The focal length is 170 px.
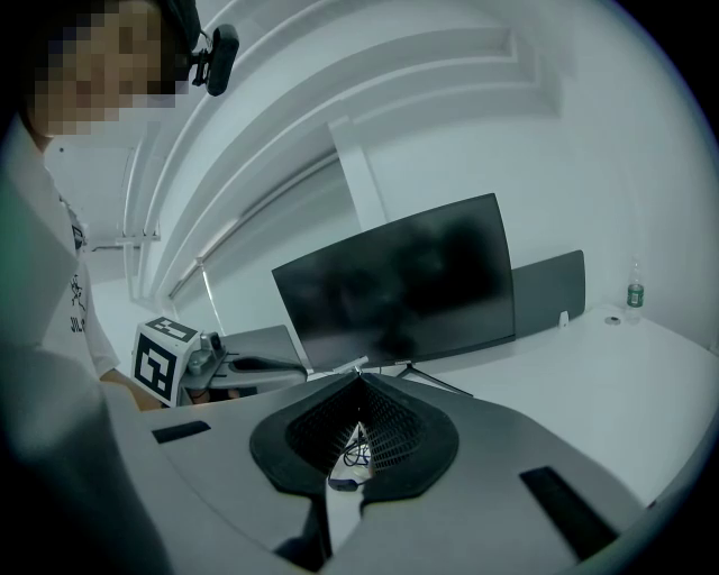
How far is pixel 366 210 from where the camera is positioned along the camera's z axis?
575 millimetres

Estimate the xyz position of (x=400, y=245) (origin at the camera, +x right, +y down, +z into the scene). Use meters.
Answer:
(0.089, -0.091, 0.362)

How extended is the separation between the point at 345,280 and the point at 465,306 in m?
0.293

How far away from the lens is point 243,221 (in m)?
1.009

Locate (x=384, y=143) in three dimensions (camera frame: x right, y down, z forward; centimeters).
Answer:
(9.2, -53.5, 51.8)

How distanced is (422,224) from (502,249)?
0.623 ft

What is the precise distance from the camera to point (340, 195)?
778 mm

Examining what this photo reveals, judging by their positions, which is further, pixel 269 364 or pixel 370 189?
pixel 370 189

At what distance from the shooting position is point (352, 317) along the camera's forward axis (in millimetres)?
435

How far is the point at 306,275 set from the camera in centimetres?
44.2

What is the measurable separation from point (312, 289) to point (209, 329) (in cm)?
190.8

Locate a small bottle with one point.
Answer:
[634,293]

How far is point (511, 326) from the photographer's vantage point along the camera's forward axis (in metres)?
0.333

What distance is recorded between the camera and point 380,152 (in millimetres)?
530

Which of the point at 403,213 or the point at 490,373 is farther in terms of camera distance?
the point at 403,213

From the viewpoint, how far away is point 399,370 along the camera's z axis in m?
0.531

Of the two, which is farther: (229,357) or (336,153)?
(336,153)

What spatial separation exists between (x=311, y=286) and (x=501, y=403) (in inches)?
21.96
